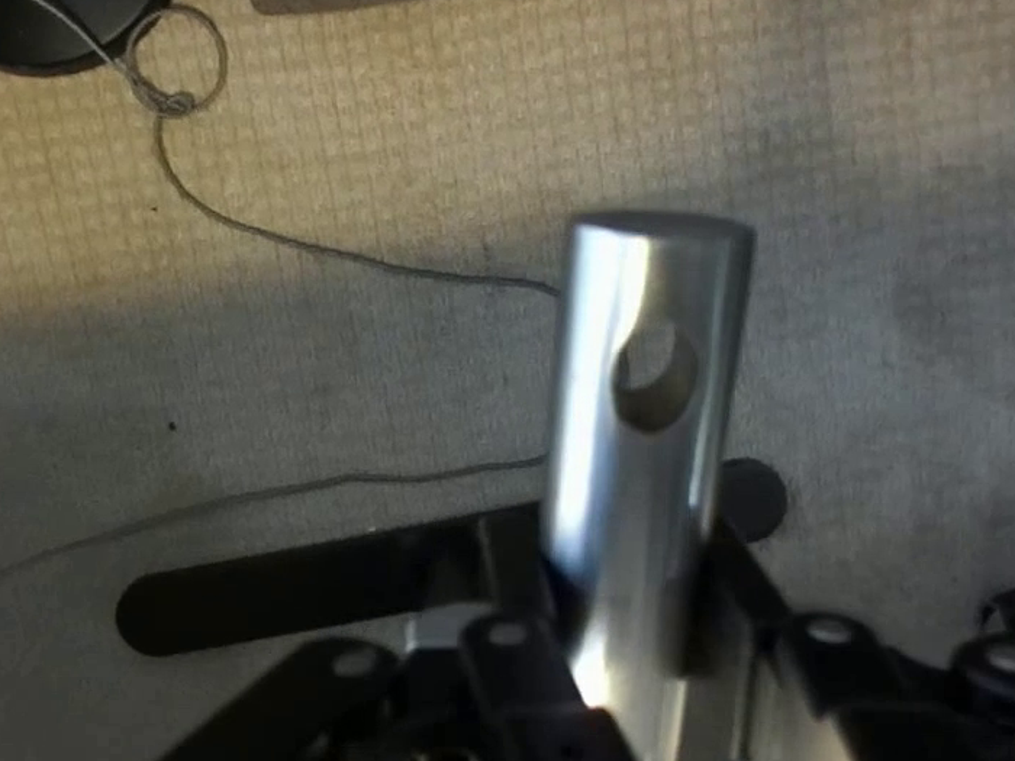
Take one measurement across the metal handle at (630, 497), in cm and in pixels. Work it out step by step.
True span ≈ 2.3 cm
Edge pixels: (548, 487), (716, 508)
Span in the image = sqrt((716 - 548)^2 + (508 - 487)^2) = 169 px
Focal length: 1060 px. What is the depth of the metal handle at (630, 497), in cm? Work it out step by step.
Distance from the camera = focal length * true span / span in the image = 1060 * 2.3 / 169 = 14.4 cm
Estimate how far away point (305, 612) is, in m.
1.041
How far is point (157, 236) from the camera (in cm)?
99.1
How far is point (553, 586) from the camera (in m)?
0.148
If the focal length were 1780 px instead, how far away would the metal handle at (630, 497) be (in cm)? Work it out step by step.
Distance from the camera = focal length * true span / span in the image = 1780 * 2.3 / 169 = 24.2 cm
